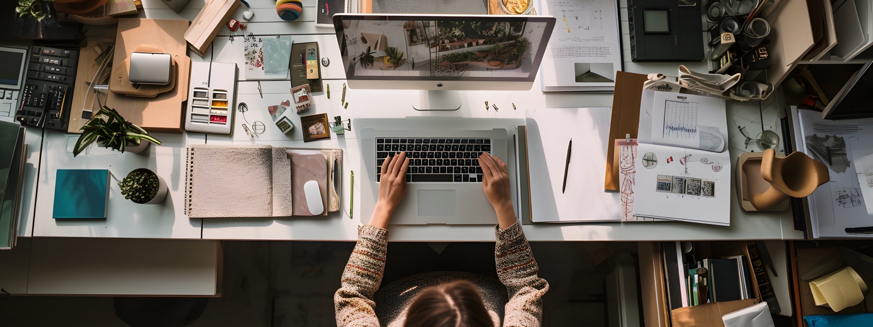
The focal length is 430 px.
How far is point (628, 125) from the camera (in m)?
1.188
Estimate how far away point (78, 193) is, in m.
1.128
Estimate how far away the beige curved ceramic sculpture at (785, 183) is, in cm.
102.7
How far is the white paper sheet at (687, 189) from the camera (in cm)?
114.5
